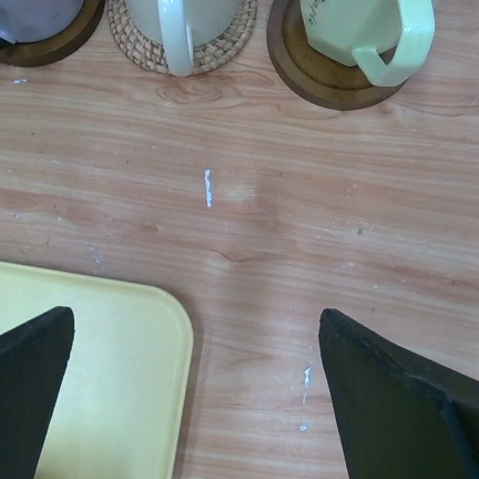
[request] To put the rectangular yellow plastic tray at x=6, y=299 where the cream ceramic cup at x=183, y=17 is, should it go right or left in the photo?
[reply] right
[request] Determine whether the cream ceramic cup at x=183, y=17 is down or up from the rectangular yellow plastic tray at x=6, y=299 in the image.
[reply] up
